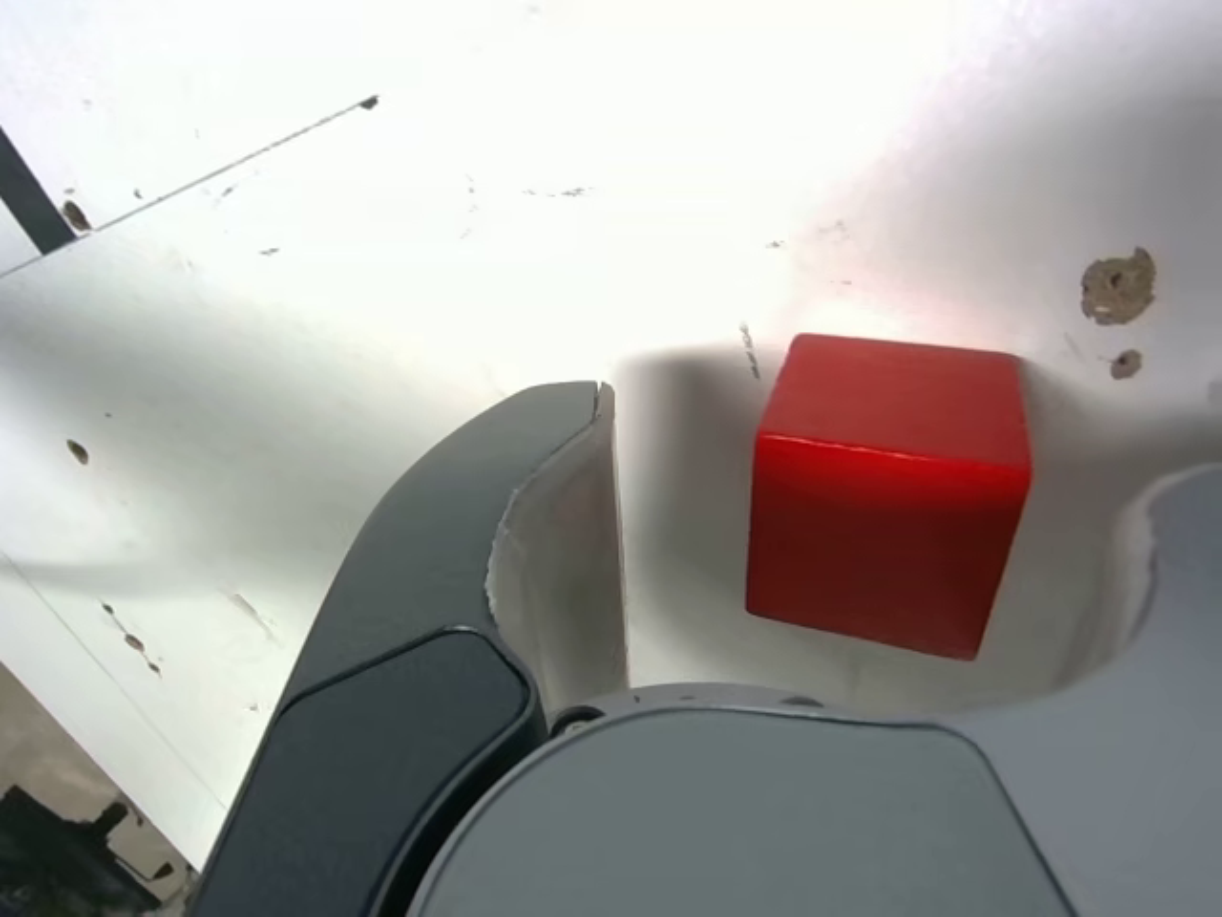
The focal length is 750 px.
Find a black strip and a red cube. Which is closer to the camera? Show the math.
Black strip: at (48, 230), depth ≈ 21.4 cm
Red cube: at (892, 459), depth ≈ 11.2 cm
Compare the depths: 11.2 < 21.4
Answer: red cube
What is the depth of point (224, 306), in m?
0.204
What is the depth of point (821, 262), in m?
0.140
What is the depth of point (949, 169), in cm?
12.4
